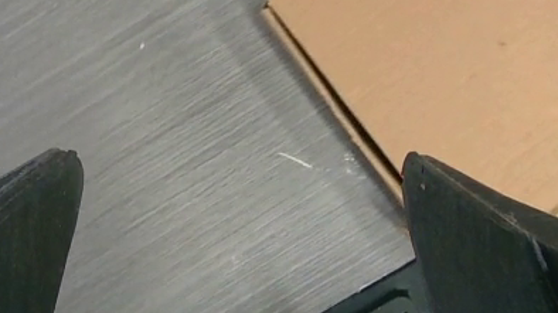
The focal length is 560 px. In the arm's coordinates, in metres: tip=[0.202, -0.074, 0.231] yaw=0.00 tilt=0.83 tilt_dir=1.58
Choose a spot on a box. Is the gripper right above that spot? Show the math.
Box: at (504, 26)
Where the gripper would land: (248, 105)
Gap right in the picture ≈ 0.140 m
Gap up in the picture ≈ 0.047 m
Picture right, in the arm's axes = (cos(yaw), sin(yaw)) = (cos(0.00), sin(0.00)) = (1.000, 0.000)
Picture up, in the arm's axes = (-sin(yaw), cos(yaw)) = (0.000, 1.000)
Move = gap right · picture right + gap up · picture up = 0.140 · (1.000, 0.000) + 0.047 · (0.000, 1.000) = (0.140, 0.047) m
New position = tip + move = (0.202, -0.074) + (0.140, 0.047) = (0.342, -0.027) m
Distance to move = √(0.140² + 0.047²) = 0.148 m
Lined up (within 0.02 m)? 0.148 ≥ 0.02, so no
